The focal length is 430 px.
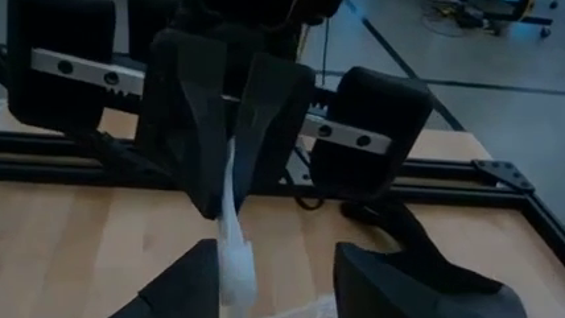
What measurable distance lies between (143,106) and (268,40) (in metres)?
0.070

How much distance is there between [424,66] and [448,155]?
261.0 centimetres

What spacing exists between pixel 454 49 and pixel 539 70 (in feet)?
1.914

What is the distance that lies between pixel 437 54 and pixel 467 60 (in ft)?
0.719

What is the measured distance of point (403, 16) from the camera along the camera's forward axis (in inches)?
157.62

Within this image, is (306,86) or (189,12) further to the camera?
(189,12)

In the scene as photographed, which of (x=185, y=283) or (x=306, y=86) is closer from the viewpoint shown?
(x=185, y=283)

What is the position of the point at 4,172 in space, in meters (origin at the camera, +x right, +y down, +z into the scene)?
(-0.318, 0.014, 0.455)

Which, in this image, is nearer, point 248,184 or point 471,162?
point 248,184

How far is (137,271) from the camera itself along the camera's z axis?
395 millimetres

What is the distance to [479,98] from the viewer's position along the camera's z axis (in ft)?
9.220

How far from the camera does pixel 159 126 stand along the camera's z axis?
0.179 metres

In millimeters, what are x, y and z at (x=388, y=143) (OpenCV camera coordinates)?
(51, -7, 219)

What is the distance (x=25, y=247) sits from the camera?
1.283 feet

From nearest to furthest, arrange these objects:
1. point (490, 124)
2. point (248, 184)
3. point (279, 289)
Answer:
point (248, 184)
point (279, 289)
point (490, 124)

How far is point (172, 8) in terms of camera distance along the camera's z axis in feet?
2.641

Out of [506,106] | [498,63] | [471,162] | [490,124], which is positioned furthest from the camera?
[498,63]

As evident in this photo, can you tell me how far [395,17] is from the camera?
3.933 meters

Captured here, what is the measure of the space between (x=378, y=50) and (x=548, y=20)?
6.369 feet

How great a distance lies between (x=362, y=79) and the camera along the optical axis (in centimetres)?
20.7

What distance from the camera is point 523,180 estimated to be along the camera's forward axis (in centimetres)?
61.3

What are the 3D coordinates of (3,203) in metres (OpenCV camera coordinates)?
(-0.303, 0.048, 0.430)

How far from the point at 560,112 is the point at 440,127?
0.884 metres
